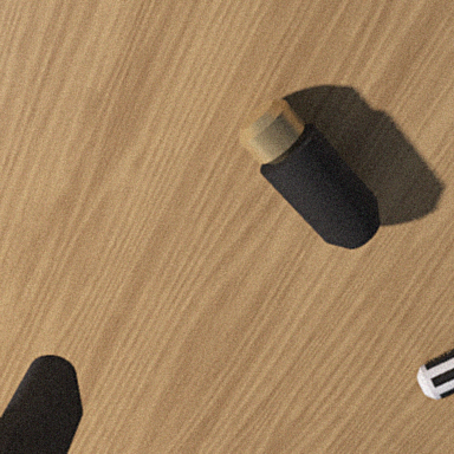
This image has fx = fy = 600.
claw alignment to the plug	Right 1.2 centimetres, up 2.0 centimetres
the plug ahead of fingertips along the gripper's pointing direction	6.6 centimetres
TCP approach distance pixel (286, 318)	9.0 centimetres
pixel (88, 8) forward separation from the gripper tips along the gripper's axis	8.5 centimetres
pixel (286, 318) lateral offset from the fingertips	Right 0.4 centimetres
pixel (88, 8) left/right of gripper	Left
